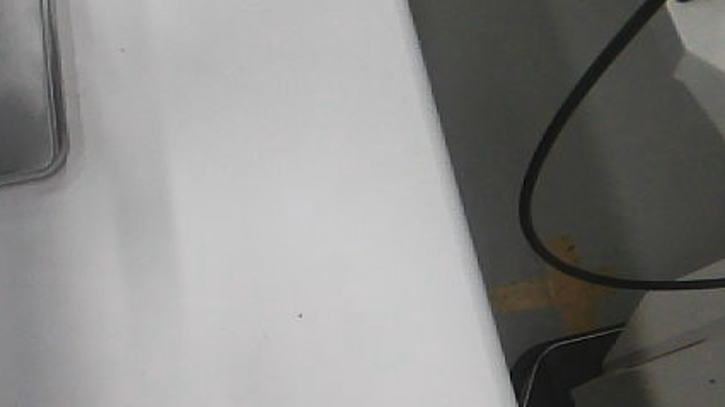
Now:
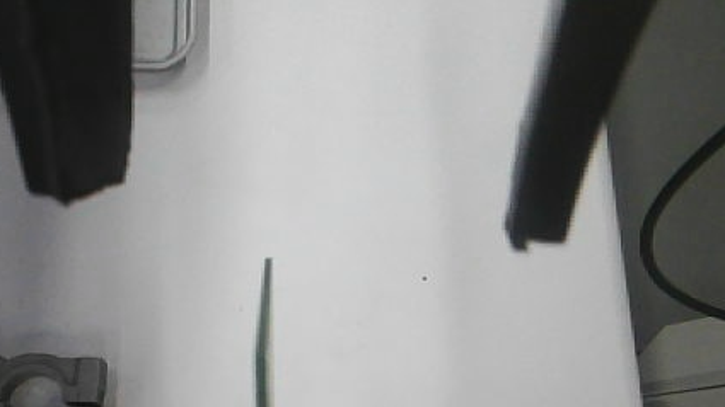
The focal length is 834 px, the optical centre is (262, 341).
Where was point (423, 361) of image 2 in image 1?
[309, 390]
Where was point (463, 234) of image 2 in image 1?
[329, 269]
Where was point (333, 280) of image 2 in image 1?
[220, 331]
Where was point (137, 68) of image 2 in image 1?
[28, 179]
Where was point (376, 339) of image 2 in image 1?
[265, 378]
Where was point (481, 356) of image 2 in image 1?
[360, 376]
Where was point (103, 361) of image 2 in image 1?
out of view
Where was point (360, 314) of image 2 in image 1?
[248, 357]
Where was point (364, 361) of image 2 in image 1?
[257, 400]
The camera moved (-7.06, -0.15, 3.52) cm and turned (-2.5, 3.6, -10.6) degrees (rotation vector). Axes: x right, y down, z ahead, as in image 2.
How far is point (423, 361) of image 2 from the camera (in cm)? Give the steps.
Match in image 1: (309, 390)
Lens distortion: small
Without the rotation = (309, 390) rotated by (2.5, -3.6, 10.6) degrees = (250, 357)
Disparity in x = 250 - 423 = -173 px
Pixels from centre = 250 - 262 = -12 px
Depth = (focal length * move right - pixels from centre * move ahead) / disparity = (834 * (-7.06) - (-12) * 3.52) / (-173) = (-5888.04 - (-42.24)) / (-173) = -5845.8 / (-173) = 33.8 cm
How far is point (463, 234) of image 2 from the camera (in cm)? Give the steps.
Match in image 1: (329, 269)
Lens distortion: small
Without the rotation = (329, 269) rotated by (2.5, -3.6, 10.6) degrees = (292, 241)
Disparity in x = 292 - 463 = -171 px
Pixels from centre = 292 - 262 = 30 px
Depth = (focal length * move right - pixels from centre * move ahead) / disparity = (834 * (-7.06) - 30 * 3.52) / (-171) = (-5888.04 - 105.6) / (-171) = -5993.64 / (-171) = 35.1 cm
